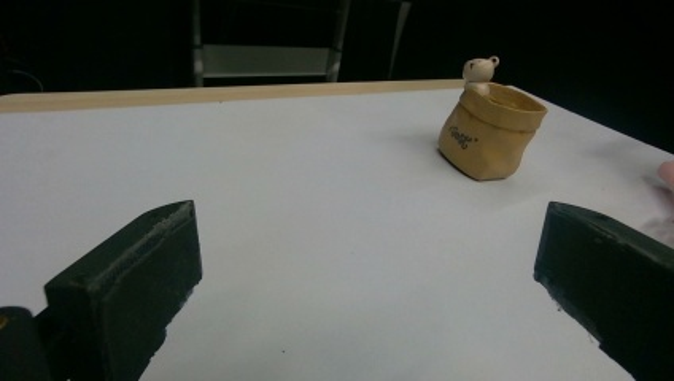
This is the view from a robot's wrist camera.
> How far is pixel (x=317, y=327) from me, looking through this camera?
184 mm.
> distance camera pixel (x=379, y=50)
2097 mm.
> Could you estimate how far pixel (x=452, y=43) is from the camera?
1538 mm.
